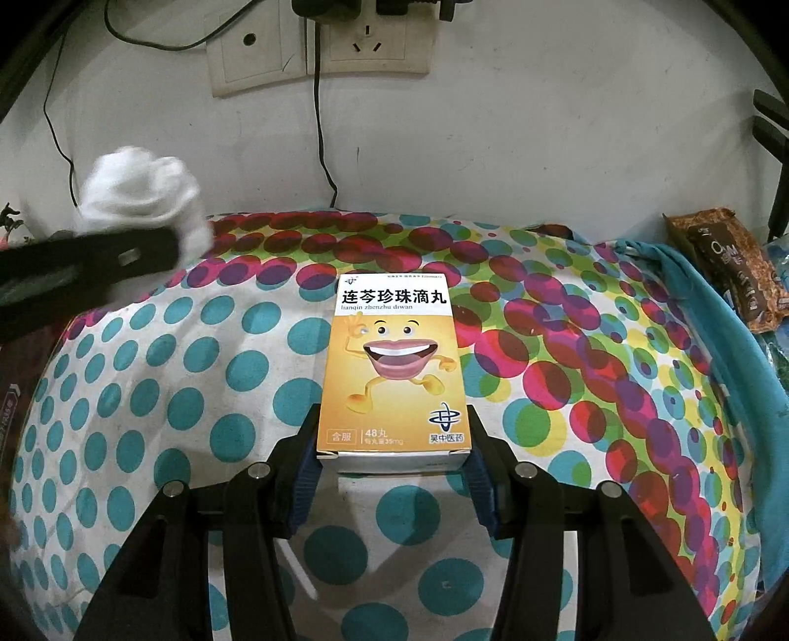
Taking the orange medicine box at 393,406 as the fixed target, in which direction, right or left, must the white cloth at 171,190 travel within the frame?
A. left
B. right
B.
Down or up in the picture: which way must the white cloth at 171,190 go to end up at the orange medicine box at 393,406?
A. up
B. down
B.
Is a gripper opening of 1 inch wide enough to fit around the orange medicine box at 393,406?
A. Yes
B. No
B.
